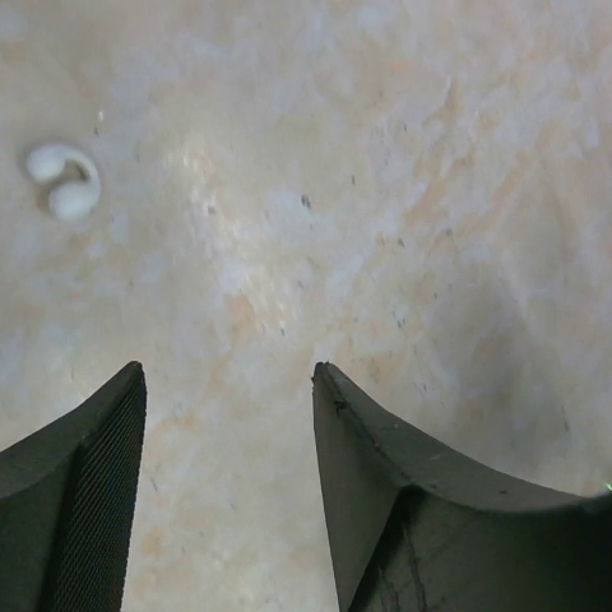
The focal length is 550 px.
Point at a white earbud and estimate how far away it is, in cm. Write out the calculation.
Location: (73, 198)
Edge pixels: (47, 144), (88, 213)
Apparent size = sqrt((88 - 47)**2 + (213 - 144)**2) = 80 px
Real size ~ 2.9 cm
Depth = focal length * real size / apparent size = 550 * 2.9 / 80 = 19.9 cm
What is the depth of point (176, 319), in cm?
23.3
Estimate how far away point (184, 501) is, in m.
0.254
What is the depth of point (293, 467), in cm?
27.2
